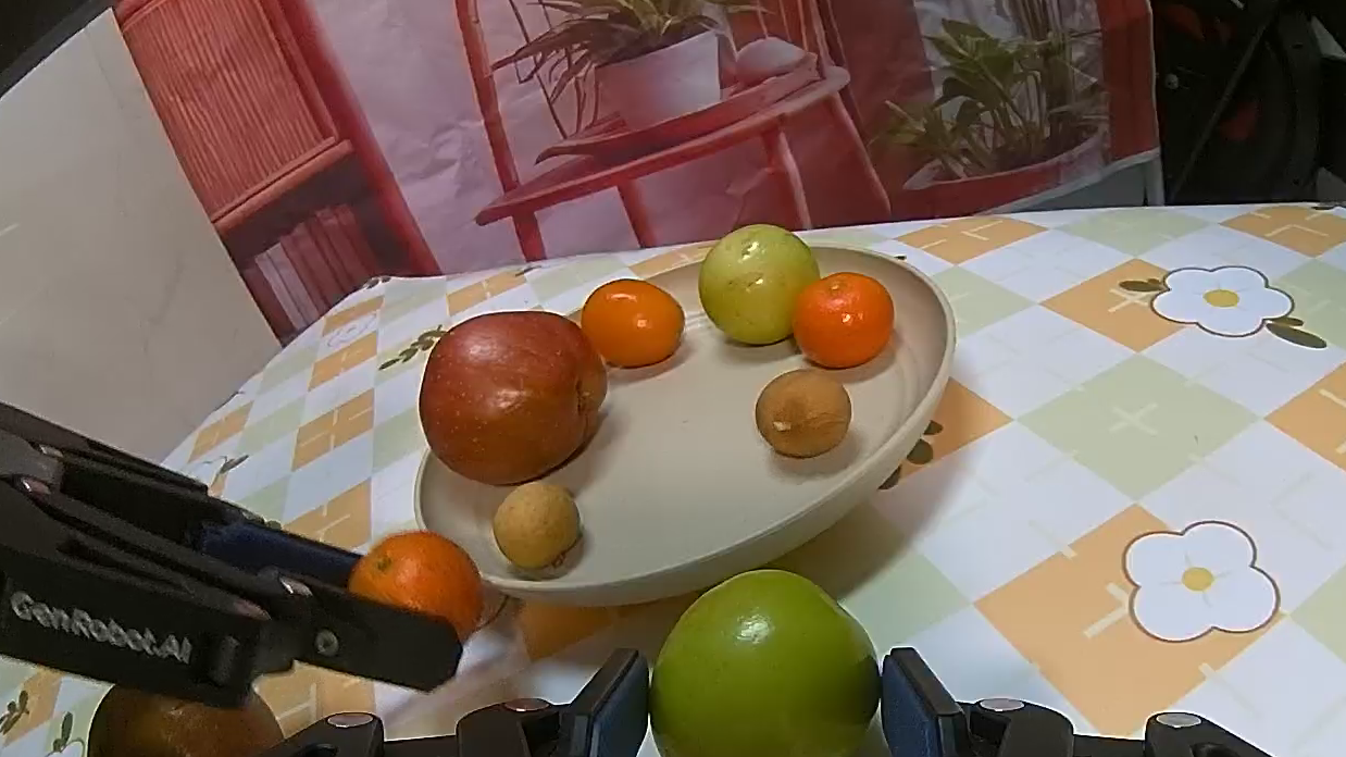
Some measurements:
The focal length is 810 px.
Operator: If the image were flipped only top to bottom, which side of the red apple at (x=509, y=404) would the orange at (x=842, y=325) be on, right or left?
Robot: Right.
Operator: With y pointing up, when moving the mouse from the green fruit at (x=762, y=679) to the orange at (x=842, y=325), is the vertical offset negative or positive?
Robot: Positive.
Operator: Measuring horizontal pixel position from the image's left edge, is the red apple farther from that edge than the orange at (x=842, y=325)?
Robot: No.
